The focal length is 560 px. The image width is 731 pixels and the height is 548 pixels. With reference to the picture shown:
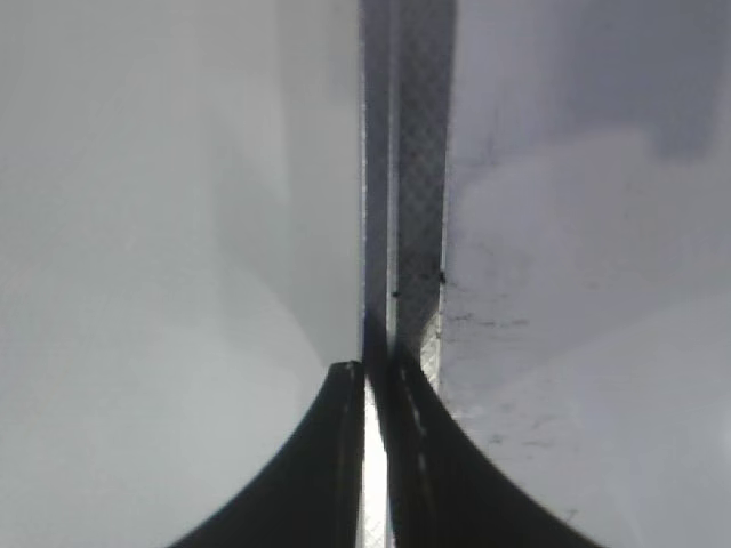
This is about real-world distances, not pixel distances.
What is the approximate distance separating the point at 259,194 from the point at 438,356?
0.051 m

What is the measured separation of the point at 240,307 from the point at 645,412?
0.098 meters

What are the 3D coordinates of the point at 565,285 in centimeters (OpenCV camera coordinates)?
(4.3, 0.7, 12.2)

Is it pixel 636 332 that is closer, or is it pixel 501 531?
pixel 501 531

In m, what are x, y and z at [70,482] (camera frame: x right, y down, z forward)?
(-0.074, 0.057, 0.142)

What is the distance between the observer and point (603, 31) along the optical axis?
104 mm

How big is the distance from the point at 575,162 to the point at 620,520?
0.096 m

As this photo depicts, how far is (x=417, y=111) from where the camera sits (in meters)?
0.102

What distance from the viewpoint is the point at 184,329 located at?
5.04 inches

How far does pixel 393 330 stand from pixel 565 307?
0.129ft

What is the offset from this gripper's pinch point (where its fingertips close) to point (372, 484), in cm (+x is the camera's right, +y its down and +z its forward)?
(-0.1, 2.1, 1.0)

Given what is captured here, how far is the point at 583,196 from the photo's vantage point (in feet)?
0.378

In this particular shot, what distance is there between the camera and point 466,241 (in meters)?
0.113

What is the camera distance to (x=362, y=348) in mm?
117

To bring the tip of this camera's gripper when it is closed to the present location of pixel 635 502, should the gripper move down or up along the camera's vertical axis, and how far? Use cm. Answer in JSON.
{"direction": "down", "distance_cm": 3.1}

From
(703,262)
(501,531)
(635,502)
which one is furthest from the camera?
(635,502)

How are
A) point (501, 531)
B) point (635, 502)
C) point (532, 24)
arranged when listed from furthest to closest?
point (635, 502) → point (532, 24) → point (501, 531)

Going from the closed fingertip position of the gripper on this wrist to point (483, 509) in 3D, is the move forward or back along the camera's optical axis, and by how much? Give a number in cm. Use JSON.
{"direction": "back", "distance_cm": 5.3}

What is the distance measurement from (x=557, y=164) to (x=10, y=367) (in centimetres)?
12.8

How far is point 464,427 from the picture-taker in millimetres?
133

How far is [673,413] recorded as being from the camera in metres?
0.135

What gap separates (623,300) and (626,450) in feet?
0.134

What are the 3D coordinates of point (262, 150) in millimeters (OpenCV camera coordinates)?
(-21, -21, 114)

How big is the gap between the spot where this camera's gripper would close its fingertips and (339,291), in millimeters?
25

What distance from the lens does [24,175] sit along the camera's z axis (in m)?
0.115

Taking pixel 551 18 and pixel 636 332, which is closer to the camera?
pixel 551 18
